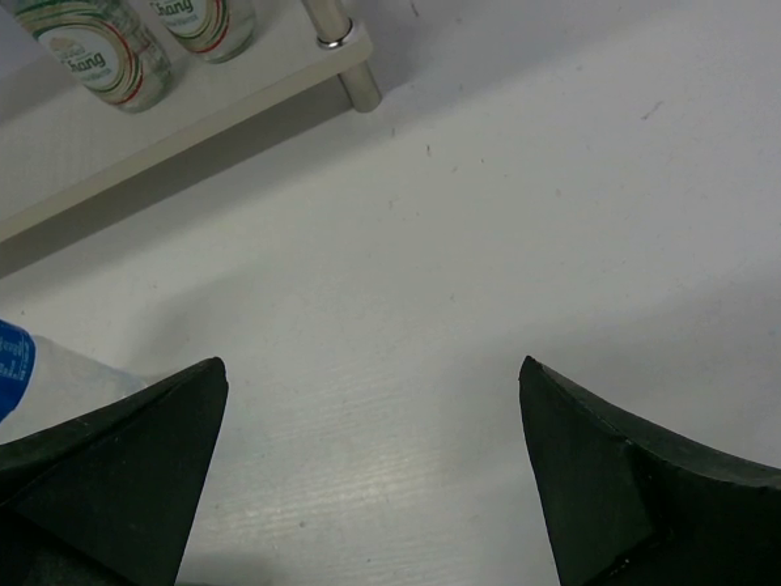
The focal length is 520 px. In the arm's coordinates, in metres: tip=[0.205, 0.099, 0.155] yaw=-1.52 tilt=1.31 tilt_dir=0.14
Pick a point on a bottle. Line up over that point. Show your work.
Bottle: at (100, 39)
Where the gripper would land: (469, 452)
Offset right in the picture ≈ -0.210 m
Offset up in the picture ≈ 0.260 m
Picture right, in the arm's axes = (cos(yaw), sin(yaw)) = (cos(-1.52), sin(-1.52)) = (0.051, -0.999)
Picture up, in the arm's axes = (-sin(yaw), cos(yaw)) = (0.999, 0.051)
Move = offset right × picture right + offset up × picture up = -0.210 × (0.051, -0.999) + 0.260 × (0.999, 0.051) = (0.249, 0.223) m
New position = tip + move = (0.205, 0.099) + (0.249, 0.223) = (0.454, 0.322) m
Length of the move = √(0.249² + 0.223²) = 0.334 m
Lined up already (within 0.02 m)? 0.334 ≥ 0.02, so no
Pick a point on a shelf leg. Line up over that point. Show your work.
Shelf leg: at (332, 25)
Where the gripper would land: (469, 452)
Offset right in the picture ≈ -0.061 m
Offset up in the picture ≈ 0.271 m
Picture right, in the arm's axes = (cos(yaw), sin(yaw)) = (cos(-1.52), sin(-1.52)) = (0.051, -0.999)
Picture up, in the arm's axes = (-sin(yaw), cos(yaw)) = (0.999, 0.051)
Move = offset right × picture right + offset up × picture up = -0.061 × (0.051, -0.999) + 0.271 × (0.999, 0.051) = (0.268, 0.075) m
New position = tip + move = (0.205, 0.099) + (0.268, 0.075) = (0.473, 0.174) m
Length of the move = √(0.268² + 0.075²) = 0.278 m
Lined up already (within 0.02 m)? 0.278 ≥ 0.02, so no
